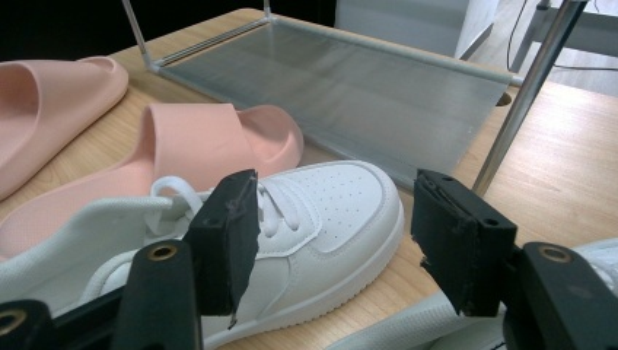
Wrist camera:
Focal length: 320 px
| farther from viewpoint the spot at pixel (25, 21) vs the spot at pixel (349, 236) | spot at pixel (25, 21) |
| sensor-to-spot at pixel (77, 145) distance (centimeters) | 35 |
| range to the spot at pixel (236, 86) (centimeters) | 43 |
